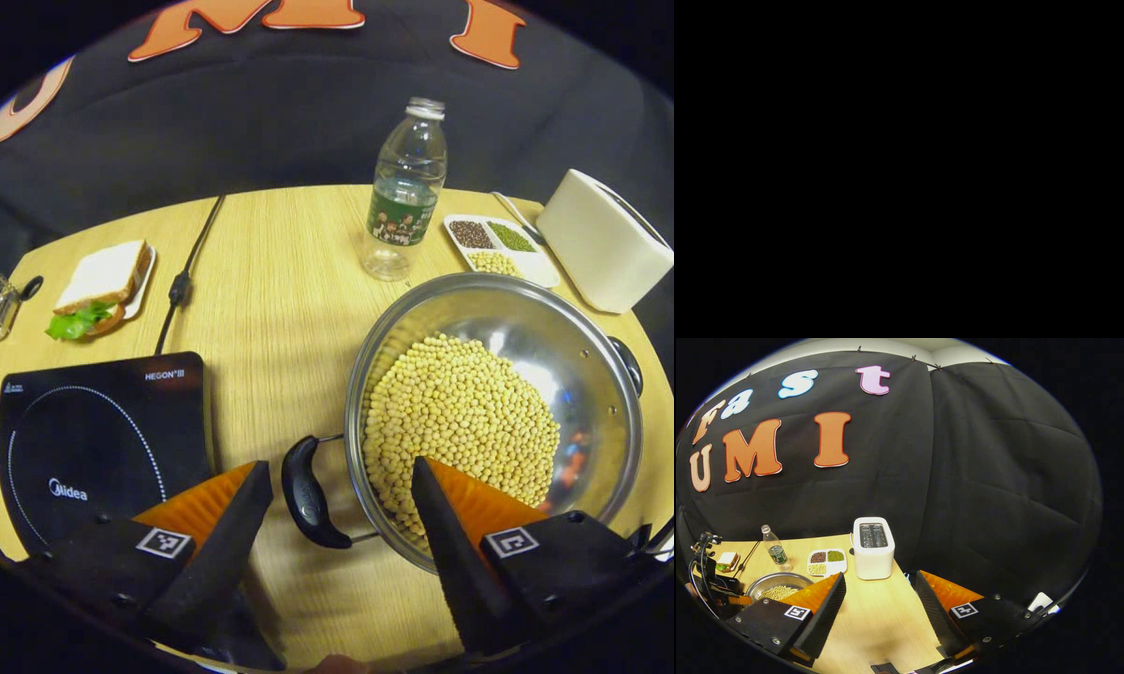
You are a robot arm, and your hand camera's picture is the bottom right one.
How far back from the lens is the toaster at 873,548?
40.9 centimeters.

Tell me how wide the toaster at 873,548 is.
11.8 centimeters.

